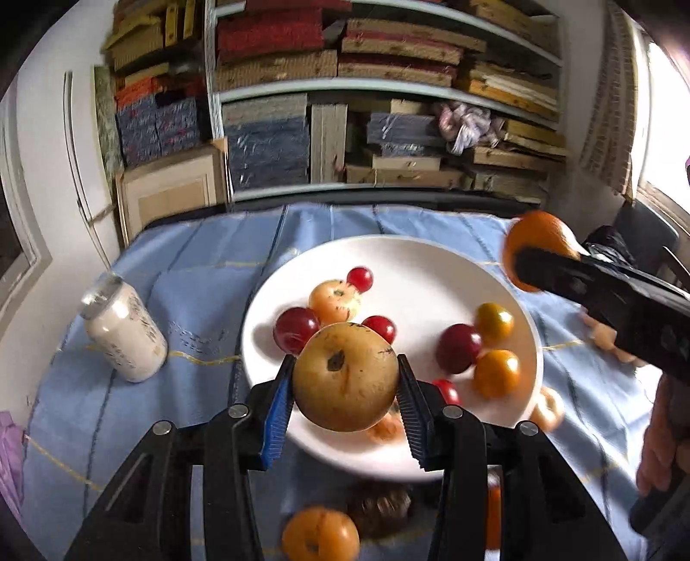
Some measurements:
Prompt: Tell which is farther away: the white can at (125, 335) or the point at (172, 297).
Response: point at (172, 297)

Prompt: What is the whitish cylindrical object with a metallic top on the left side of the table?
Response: A drink can

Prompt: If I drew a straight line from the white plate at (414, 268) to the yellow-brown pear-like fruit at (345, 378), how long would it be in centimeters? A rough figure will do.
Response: 23

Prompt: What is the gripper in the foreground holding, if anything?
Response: It is holding a round, yellow-brown fruit between its two jaws.

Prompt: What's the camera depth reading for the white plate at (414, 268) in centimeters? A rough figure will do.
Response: 30

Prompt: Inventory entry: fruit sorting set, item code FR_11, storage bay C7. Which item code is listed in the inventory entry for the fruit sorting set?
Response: The item code listed is FR_11.

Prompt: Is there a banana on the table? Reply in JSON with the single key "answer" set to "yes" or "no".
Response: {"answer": "no"}

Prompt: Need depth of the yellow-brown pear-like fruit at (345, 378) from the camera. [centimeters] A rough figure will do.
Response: 9

